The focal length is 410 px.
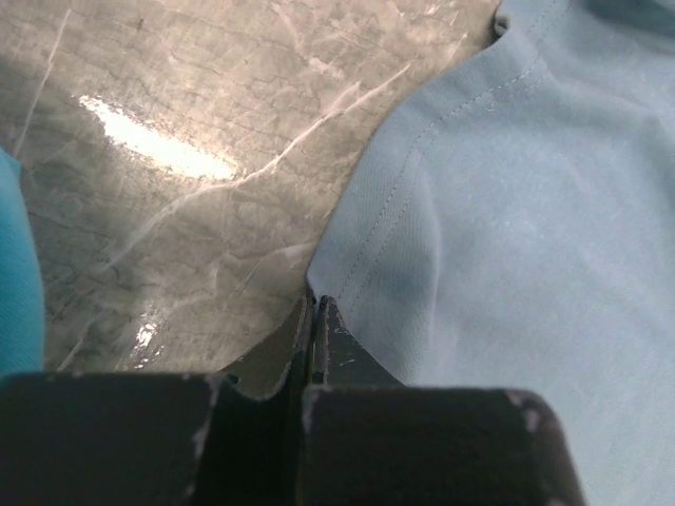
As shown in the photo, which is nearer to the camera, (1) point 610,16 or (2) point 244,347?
(2) point 244,347

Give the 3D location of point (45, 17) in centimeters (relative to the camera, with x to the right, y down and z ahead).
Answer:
(-8.7, -7.1, 12.2)

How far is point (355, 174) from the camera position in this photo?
156mm

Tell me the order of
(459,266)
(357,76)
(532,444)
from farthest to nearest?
(459,266)
(357,76)
(532,444)

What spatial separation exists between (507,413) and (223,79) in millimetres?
139

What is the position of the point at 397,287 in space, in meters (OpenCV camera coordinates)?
(0.024, 0.013, 0.164)

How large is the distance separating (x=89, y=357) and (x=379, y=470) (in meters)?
0.137

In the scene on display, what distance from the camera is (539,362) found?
0.627ft

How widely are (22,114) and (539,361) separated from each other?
221 mm

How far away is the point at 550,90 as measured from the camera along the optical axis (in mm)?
173

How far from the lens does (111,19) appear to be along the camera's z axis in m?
0.127

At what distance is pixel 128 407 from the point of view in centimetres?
3.2

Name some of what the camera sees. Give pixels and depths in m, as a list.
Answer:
- slate-blue t-shirt (506,265): 0.180 m

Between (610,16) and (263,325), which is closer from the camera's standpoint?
(263,325)

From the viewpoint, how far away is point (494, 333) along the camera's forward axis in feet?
0.597

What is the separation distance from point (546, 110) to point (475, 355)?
0.362 ft

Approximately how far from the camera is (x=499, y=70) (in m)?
0.164

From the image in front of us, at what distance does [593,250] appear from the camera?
0.193m
